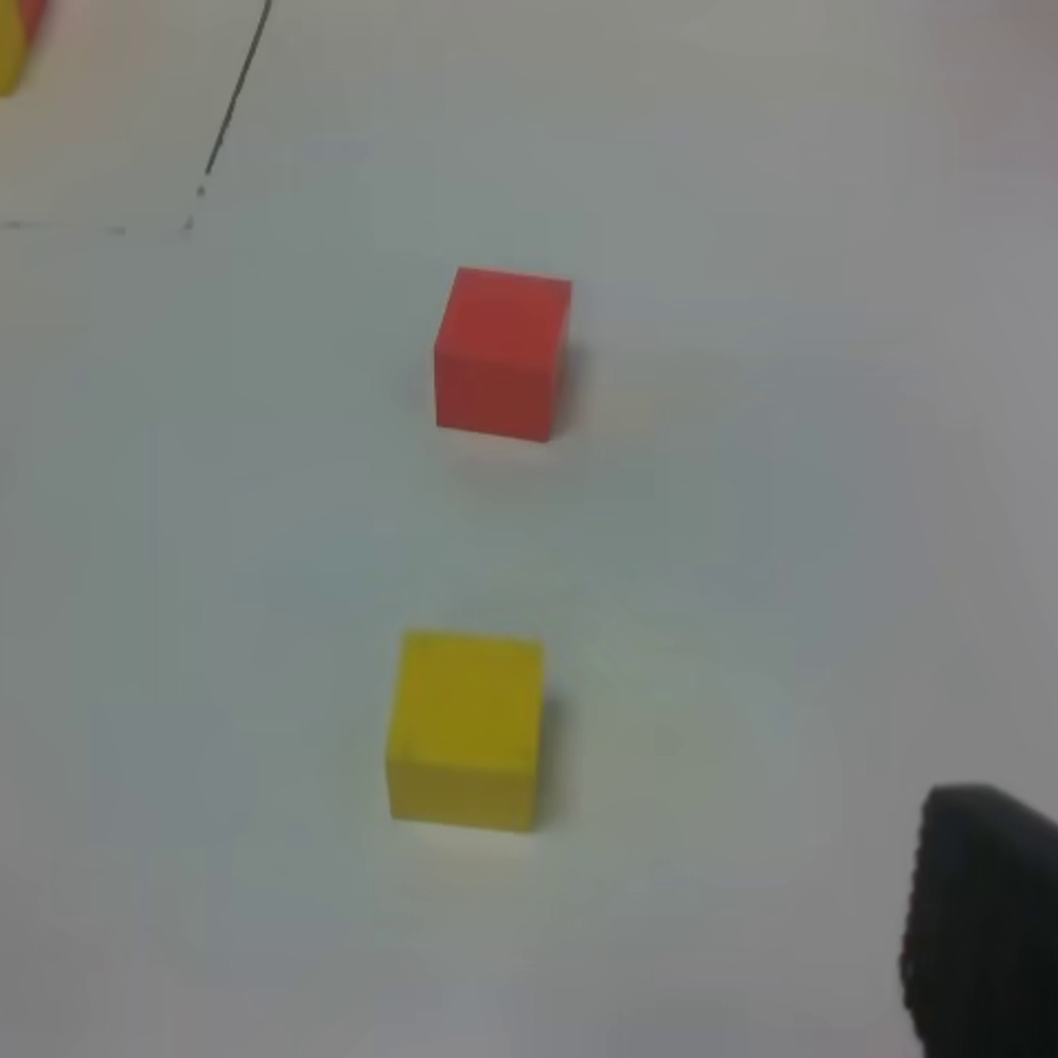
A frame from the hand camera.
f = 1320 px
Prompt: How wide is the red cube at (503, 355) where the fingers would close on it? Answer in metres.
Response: Roughly 0.041 metres.

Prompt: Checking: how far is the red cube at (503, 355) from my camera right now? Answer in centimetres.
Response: Around 42.2 centimetres.

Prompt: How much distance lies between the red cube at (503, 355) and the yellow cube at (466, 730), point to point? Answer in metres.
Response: That's roughly 0.135 metres.

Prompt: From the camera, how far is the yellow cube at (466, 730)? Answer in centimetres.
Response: 34.4 centimetres from the camera.

